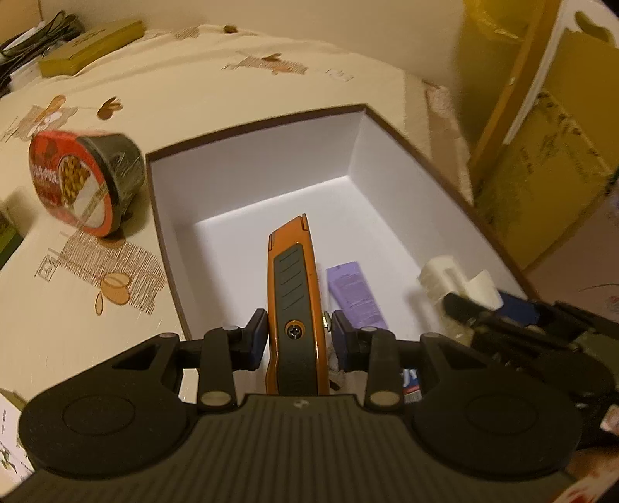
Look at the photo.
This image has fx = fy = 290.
The distance between the lens and the purple pack at x=356, y=294 is 279 millimeters.
Between the surface at x=135, y=234 and the counter at x=194, y=85, the one that comes first in depth is the surface at x=135, y=234.
Of the open box at x=248, y=166 and the surface at x=524, y=313, the camera is closer to the surface at x=524, y=313.
The orange utility knife at x=295, y=286 sits 151 millimeters from the camera.
Between the surface at x=363, y=108 and the surface at x=176, y=181, the nearer to the camera turns out to be the surface at x=176, y=181.
The cup bowl at x=83, y=182 sits 252 millimeters from the camera.
The surface at x=266, y=265 lies at roughly 310 millimeters from the camera.
Relative to the camera, the surface at x=314, y=372 sits at a depth of 125 millimeters.
